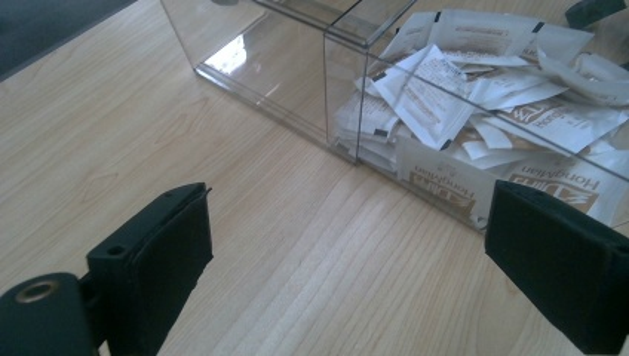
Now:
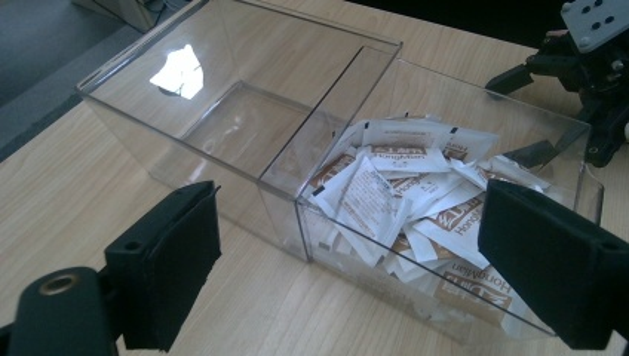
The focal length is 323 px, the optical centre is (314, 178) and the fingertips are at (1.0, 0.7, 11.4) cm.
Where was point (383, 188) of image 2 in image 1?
[454, 75]
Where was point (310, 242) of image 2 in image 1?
[365, 131]
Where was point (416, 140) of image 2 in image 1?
[489, 43]
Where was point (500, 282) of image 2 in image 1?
[584, 179]
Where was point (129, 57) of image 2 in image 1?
out of view
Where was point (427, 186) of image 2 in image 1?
[502, 81]
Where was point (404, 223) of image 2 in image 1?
[474, 112]
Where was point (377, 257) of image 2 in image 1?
[442, 142]
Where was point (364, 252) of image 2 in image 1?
[426, 138]
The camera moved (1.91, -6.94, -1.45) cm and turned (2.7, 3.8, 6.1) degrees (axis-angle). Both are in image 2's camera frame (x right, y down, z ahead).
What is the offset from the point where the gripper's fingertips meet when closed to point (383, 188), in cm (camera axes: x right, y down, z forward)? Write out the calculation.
In image 1: (454, 75)
Lens distortion: small
Corrected for the turn = (454, 75) rotated by (-2.7, -3.8, -6.1) degrees = (417, 81)
Disparity in y = 81 - 188 = -107 px
Pixels from centre = 81 - 178 = -97 px
Depth = (focal length * move down - pixels from centre * move ahead) / disparity = (323 * (-6.94) - (-97) * (-1.45)) / (-107) = (-2241.62 - 140.65) / (-107) = -2382.27 / (-107) = 22.3 cm
Right of the camera = (x - centre x) * depth / focal length = (383 - 314) * 22.3 / 323 = 4.8 cm
Down from the camera = (y - centre y) * depth / focal length = (188 - 178) * 22.3 / 323 = 0.7 cm
From the fingertips = (right, down, depth) - fingertips = (4.8, 0.7, 22.3) - (1.0, 0.7, 11.4) = (3.8, 0.0, 10.9) cm
Would the fingertips close on that exact spot? no
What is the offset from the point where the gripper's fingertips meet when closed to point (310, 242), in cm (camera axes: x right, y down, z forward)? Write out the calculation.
In image 1: (365, 131)
Lens distortion: small
Corrected for the turn = (365, 131) rotated by (-2.7, -3.8, -6.1) degrees = (339, 143)
Disparity in y = 143 - 242 = -99 px
Pixels from centre = 143 - 178 = -35 px
Depth = (focal length * move down - pixels from centre * move ahead) / disparity = (323 * (-6.94) - (-35) * (-1.45)) / (-99) = (-2241.62 - 50.75) / (-99) = -2292.37 / (-99) = 23.2 cm
Right of the camera = (x - centre x) * depth / focal length = (310 - 314) * 23.2 / 323 = -0.3 cm
Down from the camera = (y - centre y) * depth / focal length = (242 - 178) * 23.2 / 323 = 4.6 cm
From the fingertips = (right, down, depth) - fingertips = (-0.3, 4.6, 23.2) - (1.0, 0.7, 11.4) = (-1.3, 3.9, 11.8) cm
Would the fingertips close on that exact spot? no
